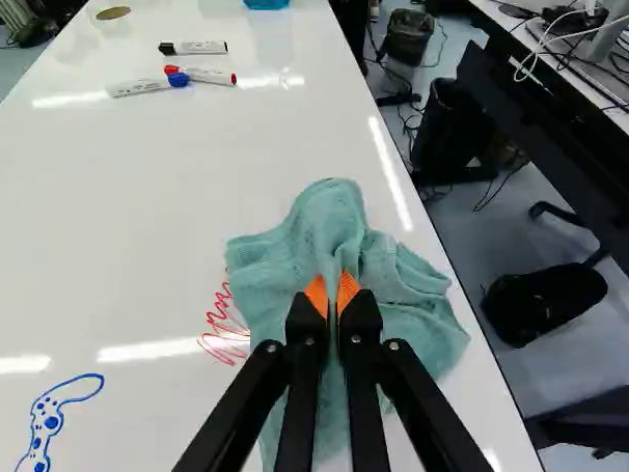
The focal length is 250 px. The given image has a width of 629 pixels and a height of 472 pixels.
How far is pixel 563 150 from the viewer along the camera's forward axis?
0.47 m

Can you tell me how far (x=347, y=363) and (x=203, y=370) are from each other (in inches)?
5.47

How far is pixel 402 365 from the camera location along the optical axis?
109 millimetres

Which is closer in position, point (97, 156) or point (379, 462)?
point (379, 462)

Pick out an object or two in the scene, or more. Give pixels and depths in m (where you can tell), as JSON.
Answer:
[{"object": "green towel", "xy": [337, 212]}, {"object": "table", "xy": [145, 231], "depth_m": 0.265}, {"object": "blue drawing", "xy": [46, 422]}]

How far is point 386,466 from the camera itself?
2.93 inches

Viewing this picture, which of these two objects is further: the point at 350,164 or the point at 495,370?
the point at 350,164

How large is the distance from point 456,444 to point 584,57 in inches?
28.37

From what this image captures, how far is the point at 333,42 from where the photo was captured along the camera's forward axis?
0.49 metres

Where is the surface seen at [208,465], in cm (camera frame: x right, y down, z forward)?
(-3.4, 7.4, 7.9)

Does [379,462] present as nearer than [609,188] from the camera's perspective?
Yes

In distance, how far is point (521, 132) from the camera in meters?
0.56

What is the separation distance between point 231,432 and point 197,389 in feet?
0.41

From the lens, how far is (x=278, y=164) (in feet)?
1.03

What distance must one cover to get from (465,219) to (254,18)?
1.17 meters

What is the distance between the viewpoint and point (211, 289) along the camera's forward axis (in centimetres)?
23.1

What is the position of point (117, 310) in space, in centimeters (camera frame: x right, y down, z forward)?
(-17.0, 6.5, 22.3)

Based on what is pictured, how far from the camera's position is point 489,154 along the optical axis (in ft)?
4.34
